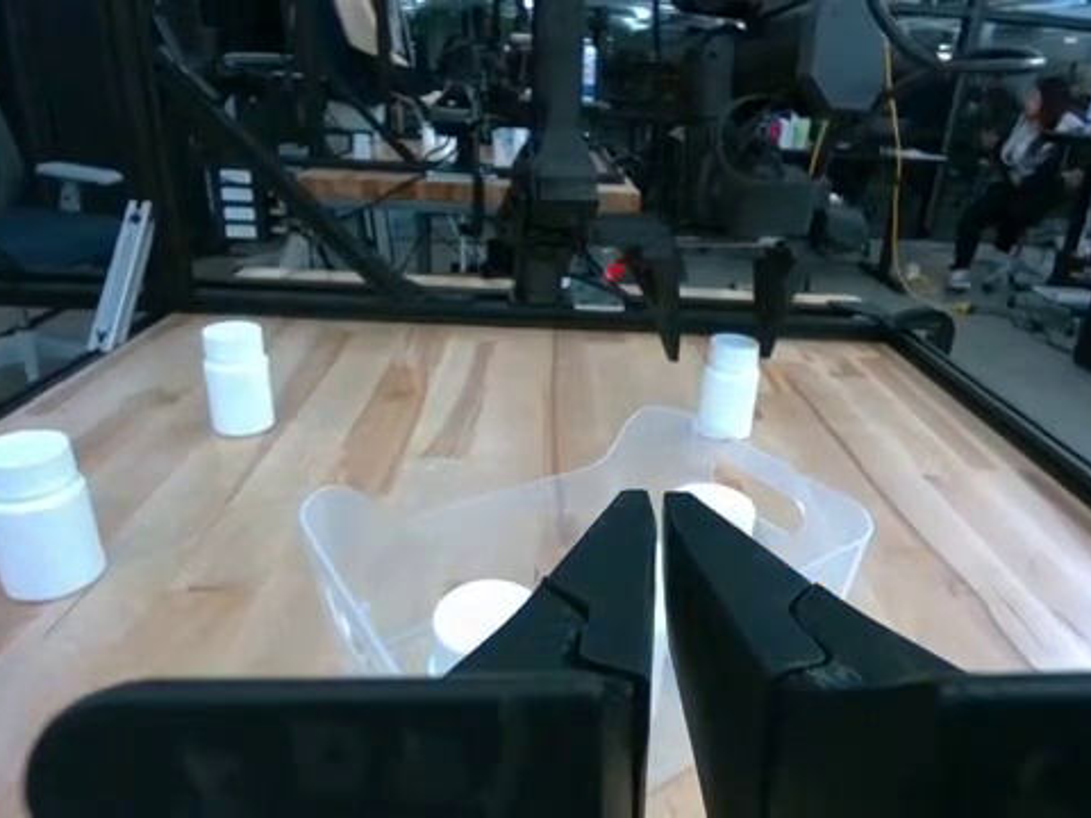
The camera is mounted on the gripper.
If you measured the bottle at 235,362 with a tape, what would you get along its longest side? Round it. Answer in a sentence.
Answer:
Along its longest axis, the bottle at 235,362 measures 8 cm.
Is the white cap at 23,462 or the bottle at 235,362 the nearer one? Answer in a sentence.
Answer:
Checking the white cap at 23,462 against the bottle at 235,362, the one with less depth is the white cap.
